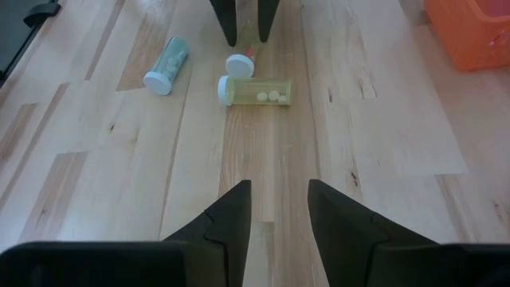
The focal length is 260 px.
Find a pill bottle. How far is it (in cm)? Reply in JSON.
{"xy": [241, 91], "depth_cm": 23.3}
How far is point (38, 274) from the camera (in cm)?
3.6
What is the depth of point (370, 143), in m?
0.195
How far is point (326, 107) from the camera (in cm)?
21.9
